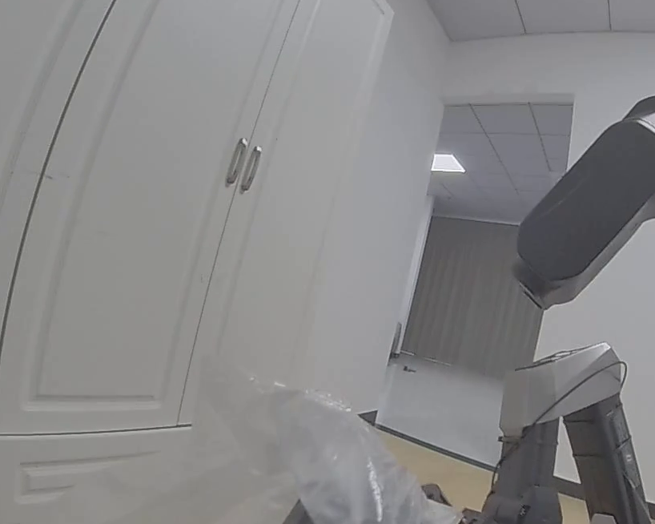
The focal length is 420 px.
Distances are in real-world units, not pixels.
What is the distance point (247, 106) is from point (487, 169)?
192.23 inches

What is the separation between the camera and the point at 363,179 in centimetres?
228.0

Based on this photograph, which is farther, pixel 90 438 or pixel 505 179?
pixel 505 179

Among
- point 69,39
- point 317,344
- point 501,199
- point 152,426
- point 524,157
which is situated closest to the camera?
point 69,39

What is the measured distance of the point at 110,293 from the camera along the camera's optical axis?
2.357ft

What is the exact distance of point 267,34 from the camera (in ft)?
2.948

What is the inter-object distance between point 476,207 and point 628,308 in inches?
192.34

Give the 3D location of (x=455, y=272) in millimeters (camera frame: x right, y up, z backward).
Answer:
(2022, -157, -6399)

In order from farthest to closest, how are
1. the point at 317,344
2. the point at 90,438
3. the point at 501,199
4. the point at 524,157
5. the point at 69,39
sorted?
the point at 501,199 > the point at 524,157 > the point at 317,344 > the point at 90,438 > the point at 69,39

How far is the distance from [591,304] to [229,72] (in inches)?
83.05

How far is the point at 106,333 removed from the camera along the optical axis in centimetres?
72.1

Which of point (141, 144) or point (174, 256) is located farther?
point (174, 256)

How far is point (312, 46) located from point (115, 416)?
993 millimetres

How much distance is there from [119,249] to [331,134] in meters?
0.669

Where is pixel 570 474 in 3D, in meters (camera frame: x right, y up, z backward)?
(1.308, -1.164, -1.885)

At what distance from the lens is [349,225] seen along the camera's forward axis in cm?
222.8

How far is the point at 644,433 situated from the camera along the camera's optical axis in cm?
169.3

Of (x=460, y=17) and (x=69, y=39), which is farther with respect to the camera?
(x=460, y=17)

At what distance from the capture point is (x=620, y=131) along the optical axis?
0.156 meters

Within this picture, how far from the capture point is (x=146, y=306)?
78.2 centimetres

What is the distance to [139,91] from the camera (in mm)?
693

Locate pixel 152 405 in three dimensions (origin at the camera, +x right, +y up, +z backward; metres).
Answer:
(-0.371, -0.300, -0.818)

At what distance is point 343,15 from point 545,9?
2.038 m
